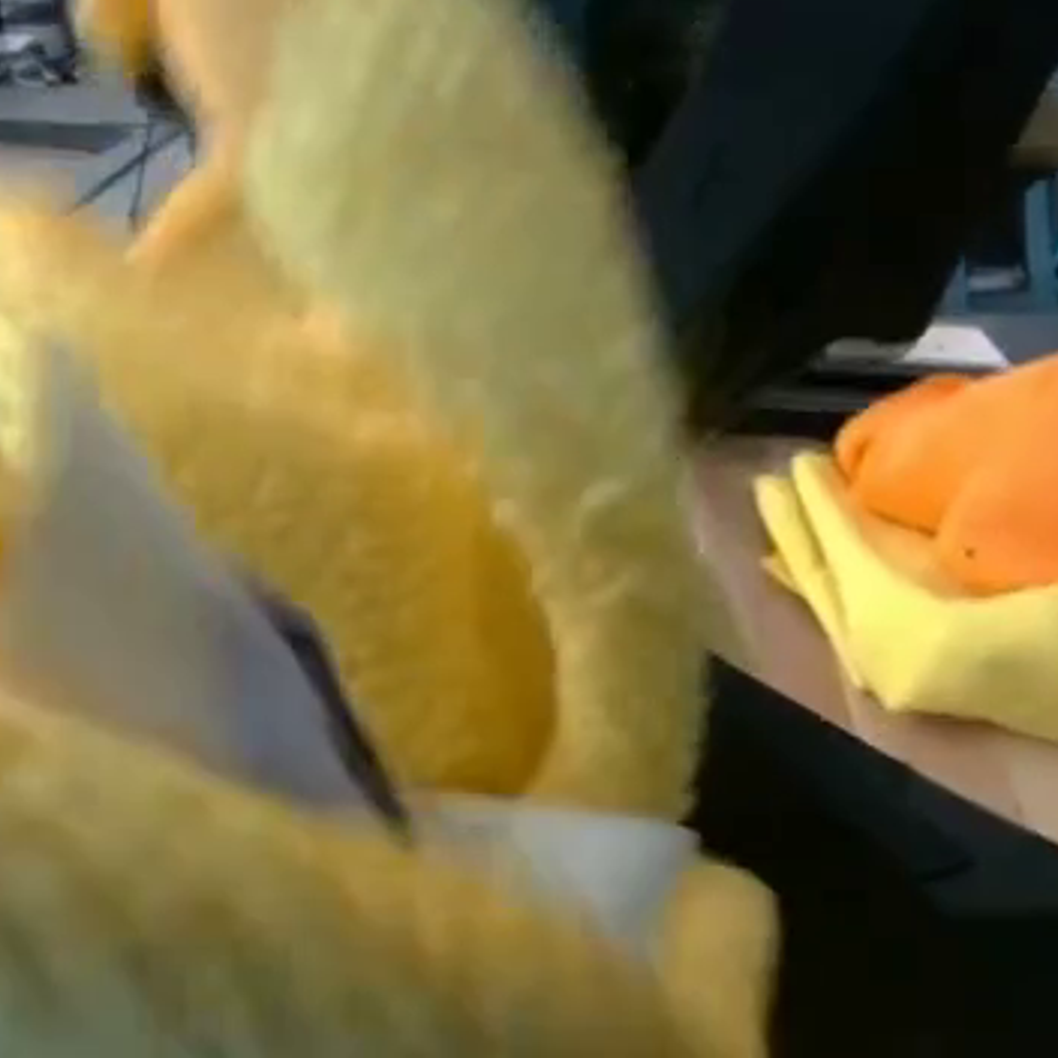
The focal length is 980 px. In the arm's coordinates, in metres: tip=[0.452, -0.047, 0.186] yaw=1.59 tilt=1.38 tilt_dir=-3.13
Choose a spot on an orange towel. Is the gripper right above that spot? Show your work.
Orange towel: at (1041, 461)
Where the gripper would land: below the image
Gap right in the image ≈ 0.224 m
Gap up in the image ≈ 0.253 m
Image right, in the arm's axes = (cos(yaw), sin(yaw)) = (cos(1.59), sin(1.59)) = (-0.019, 1.000)
Image up, in the arm's axes = (-sin(yaw), cos(yaw)) = (-1.000, -0.019)
Move = gap right × image right + gap up × image up = 0.224 × (-0.019, 1.000) + 0.253 × (-1.000, -0.019) = (-0.257, 0.219) m
New position = tip + move = (0.452, -0.047) + (-0.257, 0.219) = (0.195, 0.172) m
Length of the move = √((-0.257)² + 0.219²) = 0.338 m
Lined up (within 0.02 m)? 0.338 ≥ 0.02, so no
